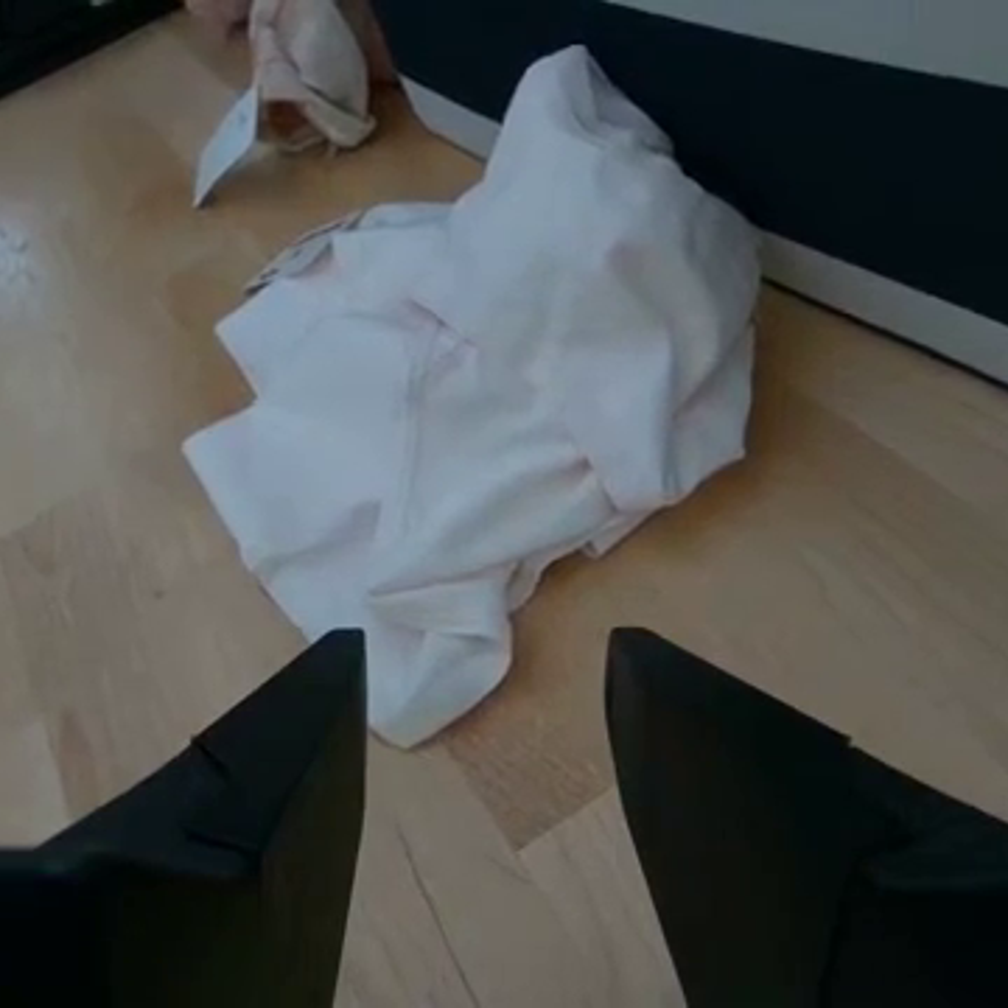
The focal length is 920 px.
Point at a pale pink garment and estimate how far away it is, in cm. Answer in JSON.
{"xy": [474, 393], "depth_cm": 21.7}
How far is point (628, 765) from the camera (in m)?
0.096
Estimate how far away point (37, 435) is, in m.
0.320
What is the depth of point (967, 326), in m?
0.214
